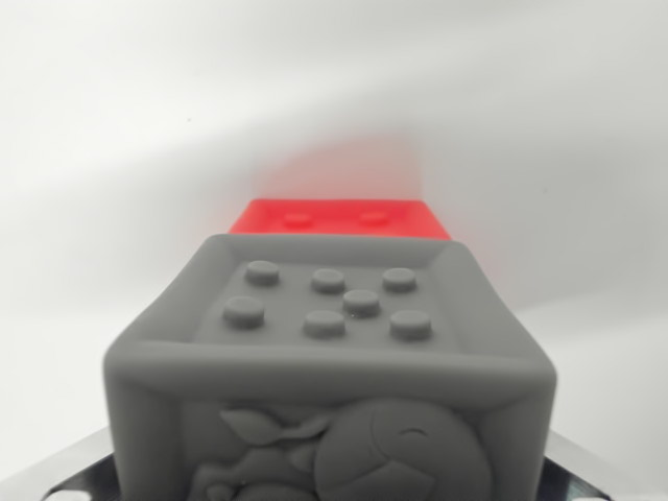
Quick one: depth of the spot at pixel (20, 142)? The depth is 15.8 cm.
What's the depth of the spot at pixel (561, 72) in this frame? I'd say 15.0 cm.
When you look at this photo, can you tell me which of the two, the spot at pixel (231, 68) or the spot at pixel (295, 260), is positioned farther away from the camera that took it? I think the spot at pixel (231, 68).
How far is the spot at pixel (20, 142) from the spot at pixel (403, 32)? 11.7 cm
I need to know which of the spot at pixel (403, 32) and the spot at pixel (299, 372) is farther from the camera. The spot at pixel (403, 32).
